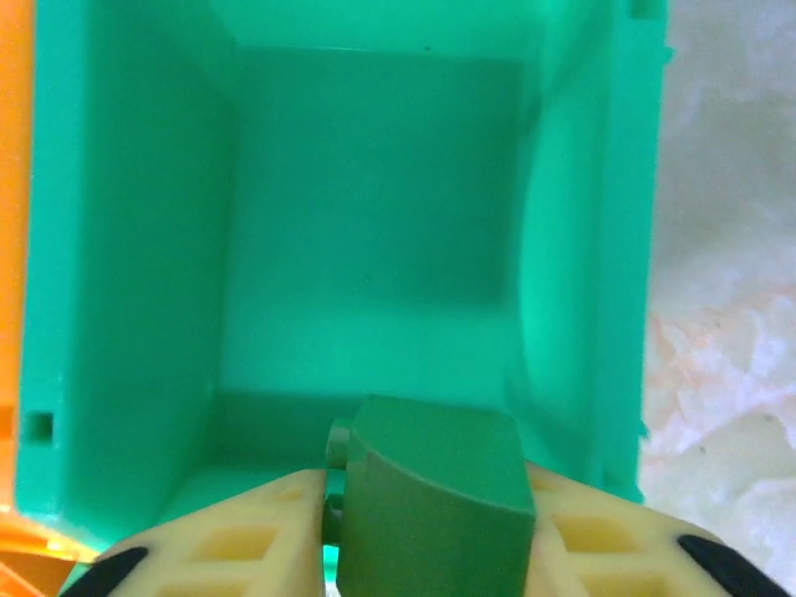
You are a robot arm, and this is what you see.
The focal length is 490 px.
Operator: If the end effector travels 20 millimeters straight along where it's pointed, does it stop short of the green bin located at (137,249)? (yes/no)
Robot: yes
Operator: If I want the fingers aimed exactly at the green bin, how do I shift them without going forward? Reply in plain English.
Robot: The sideways and vertical offset from the gripper's axis to the green bin is 63 millimeters to the left and 36 millimeters up.
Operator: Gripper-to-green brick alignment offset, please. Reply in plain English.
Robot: In the wrist camera view, aligning the jaws with the green brick takes a move of 2 millimeters to the right and 20 millimeters up.
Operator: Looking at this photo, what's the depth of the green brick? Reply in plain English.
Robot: Along the camera's viewing axis, the green brick is 67 millimeters out.
